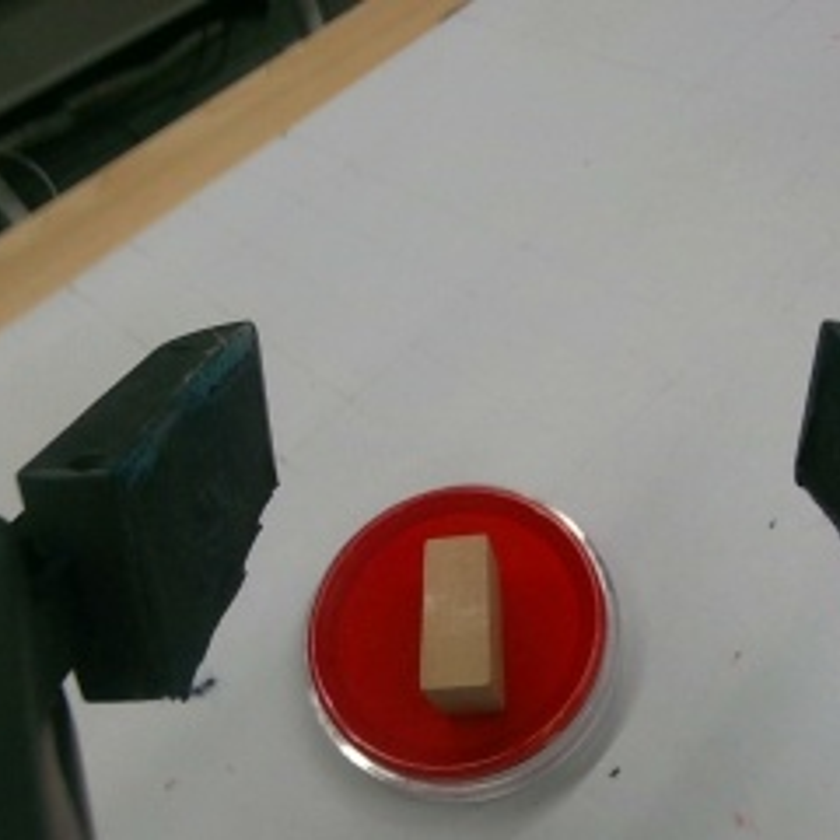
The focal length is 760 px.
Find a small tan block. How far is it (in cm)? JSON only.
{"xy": [463, 621], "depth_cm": 16.3}
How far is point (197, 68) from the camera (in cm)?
147.9
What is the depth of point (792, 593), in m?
0.19
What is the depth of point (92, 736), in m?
0.20
